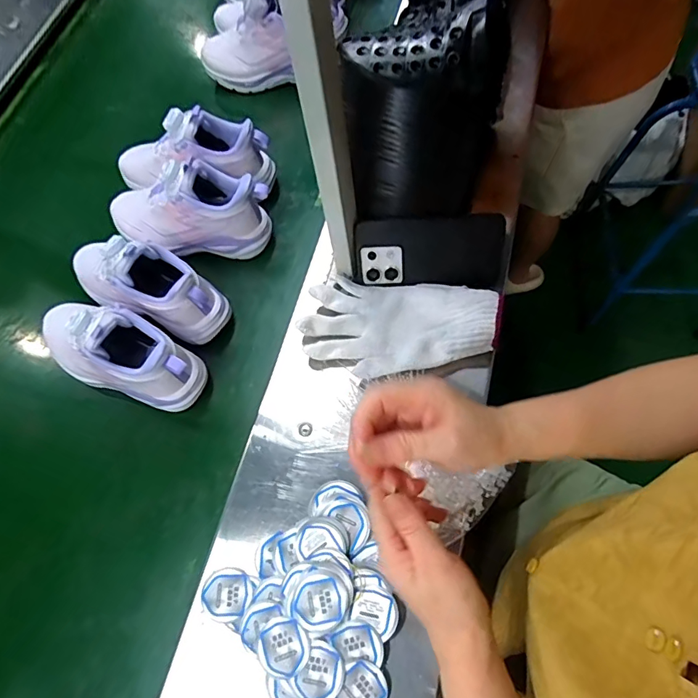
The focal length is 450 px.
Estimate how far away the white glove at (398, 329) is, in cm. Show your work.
Edges: (297, 325), (493, 343)
True span across the view ≈ 21.6 cm
Span in pixels = √((493 - 297)² + (343 - 325)²) = 197 px
Distance = focal length · true span / span in pixels = 450 · 21.6 / 197 = 49.3 cm
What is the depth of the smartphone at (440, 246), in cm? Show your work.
Edges: (355, 250), (504, 250)
True span across the view ≈ 16.9 cm
Span in pixels = 504 - 355 = 149 px
Distance = focal length · true span / span in pixels = 450 · 16.9 / 149 = 51.0 cm
